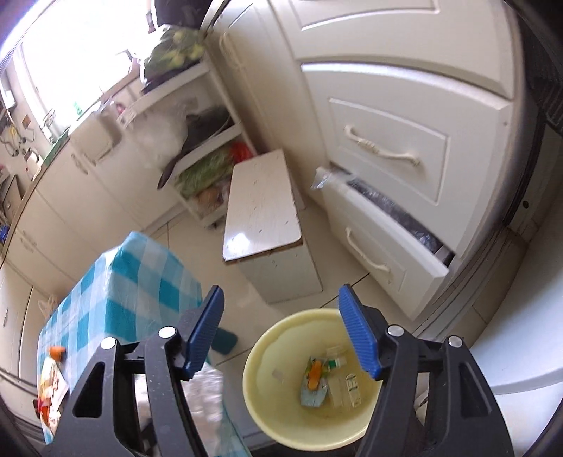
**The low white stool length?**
It's about 0.440 meters long.

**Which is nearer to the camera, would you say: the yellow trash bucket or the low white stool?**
Pretty sure it's the yellow trash bucket.

